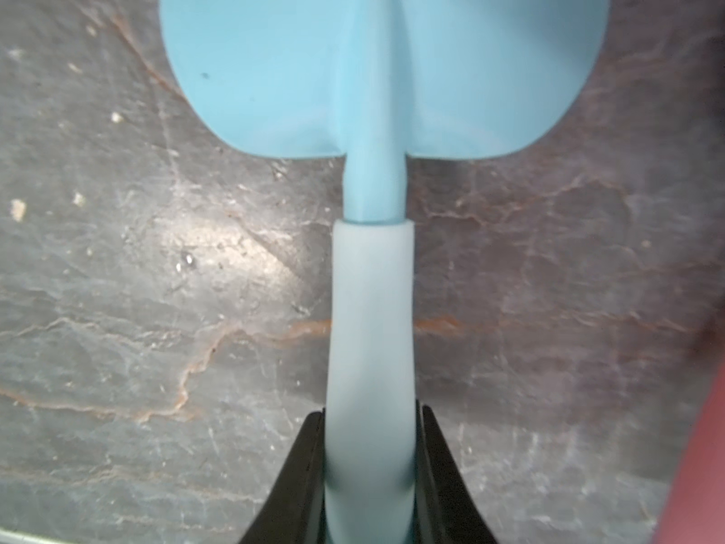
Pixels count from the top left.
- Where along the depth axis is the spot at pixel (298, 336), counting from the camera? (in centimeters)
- Approximately 9.7 centimeters
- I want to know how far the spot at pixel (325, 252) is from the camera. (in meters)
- Approximately 0.086 meters
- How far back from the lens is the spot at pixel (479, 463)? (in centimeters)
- Approximately 11.6 centimeters
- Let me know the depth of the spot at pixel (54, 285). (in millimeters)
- Approximately 94 millimeters
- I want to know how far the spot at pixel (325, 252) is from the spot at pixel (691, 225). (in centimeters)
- Approximately 9.6 centimeters
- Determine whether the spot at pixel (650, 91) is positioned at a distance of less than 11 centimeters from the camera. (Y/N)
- Y
